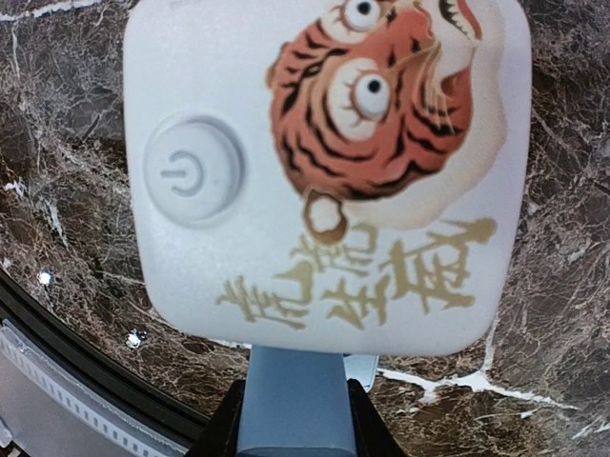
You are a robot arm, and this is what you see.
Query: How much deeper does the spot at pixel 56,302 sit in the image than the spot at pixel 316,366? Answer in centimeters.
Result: ~10.2 cm
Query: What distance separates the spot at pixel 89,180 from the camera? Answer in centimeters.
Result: ~14.5 cm
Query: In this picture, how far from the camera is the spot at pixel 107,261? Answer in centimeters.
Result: ~15.9 cm
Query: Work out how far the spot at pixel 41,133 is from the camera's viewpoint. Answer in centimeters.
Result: ~14.3 cm
